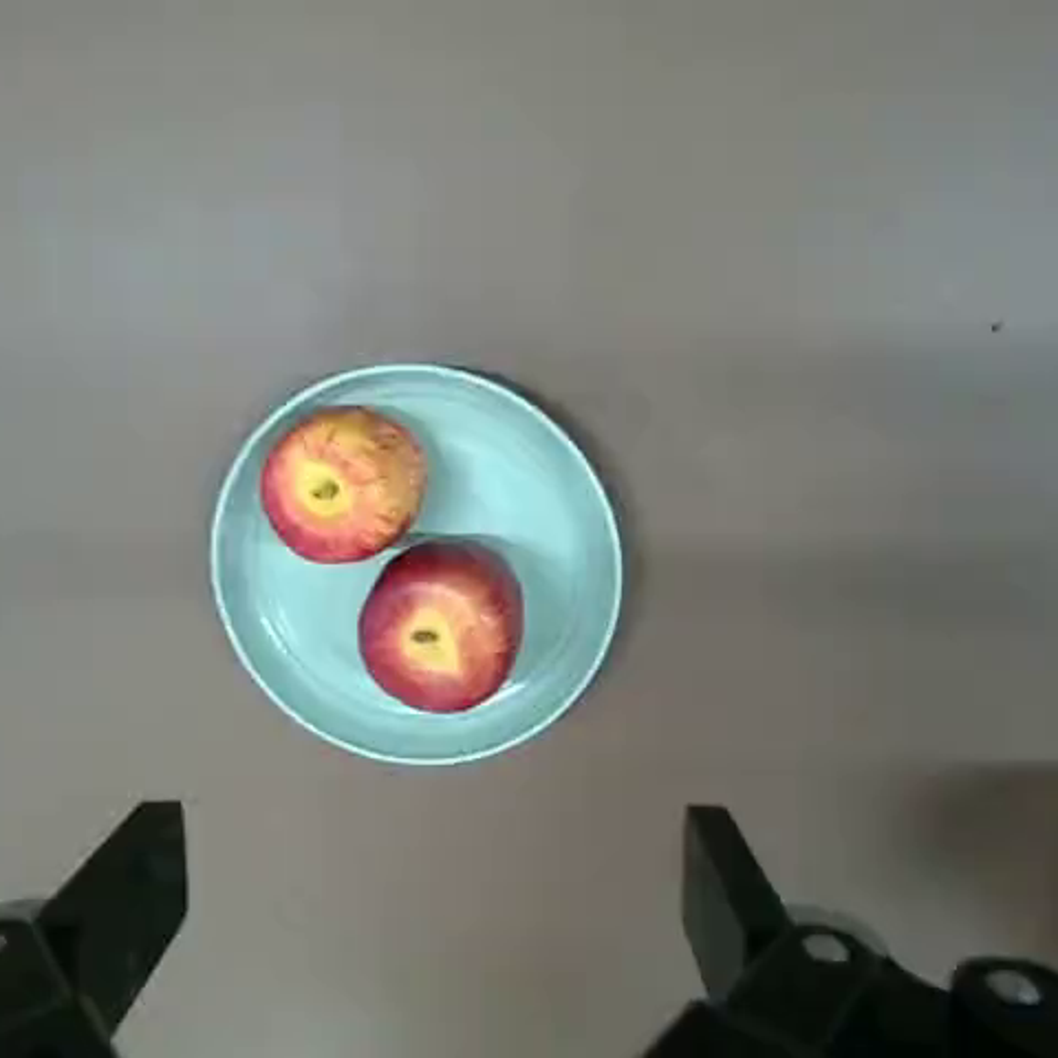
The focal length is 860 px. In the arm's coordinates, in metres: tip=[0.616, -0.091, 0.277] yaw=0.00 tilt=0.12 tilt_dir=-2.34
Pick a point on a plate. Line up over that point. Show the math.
Plate: pixel (512, 486)
Going straight down, the gripper lands at: (524, 527)
Error right in the image ≈ -0.006 m
Error up in the image ≈ 0.020 m
Image right, in the arm's axes = (cos(yaw), sin(yaw)) = (cos(0.00), sin(0.00)) = (1.000, 0.000)
Image up, in the arm's axes = (-sin(yaw), cos(yaw)) = (0.000, 1.000)
Move = error right * image right + error up * image up = -0.006 * (1.000, 0.000) + 0.020 * (0.000, 1.000) = (-0.006, 0.020) m
Goal = tip + move = (0.616, -0.091) + (-0.006, 0.020) = (0.610, -0.071) m
Distance to move = sqrt((-0.006)^2 + 0.020^2) = 0.021 m
Lined up before moving (within 0.02 m)? 0.021 >= 0.02, so no
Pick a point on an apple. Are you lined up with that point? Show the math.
Apple: pixel (444, 611)
Going straight down, the gripper lands at: (524, 527)
Error right in the image ≈ -0.031 m
Error up in the image ≈ -0.026 m
Image right, in the arm's axes = (cos(yaw), sin(yaw)) = (cos(0.00), sin(0.00)) = (1.000, 0.000)
Image up, in the arm's axes = (-sin(yaw), cos(yaw)) = (0.000, 1.000)
Move = error right * image right + error up * image up = -0.031 * (1.000, 0.000) + (-0.026) * (0.000, 1.000) = (-0.031, -0.026) m
Goal = tip + move = (0.616, -0.091) + (-0.031, -0.026) = (0.585, -0.117) m
Distance to move = sqrt((-0.031)^2 + (-0.026)^2) = 0.040 m
Lined up (within 0.02 m)? 0.040 >= 0.02, so no
